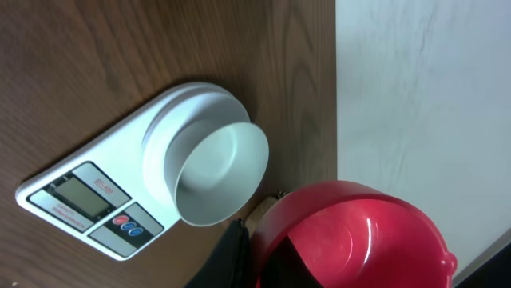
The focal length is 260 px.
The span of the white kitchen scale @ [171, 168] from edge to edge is 206 millimeters.
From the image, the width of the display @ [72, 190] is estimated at 20 millimeters.
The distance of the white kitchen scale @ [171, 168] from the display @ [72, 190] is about 88 millimeters.
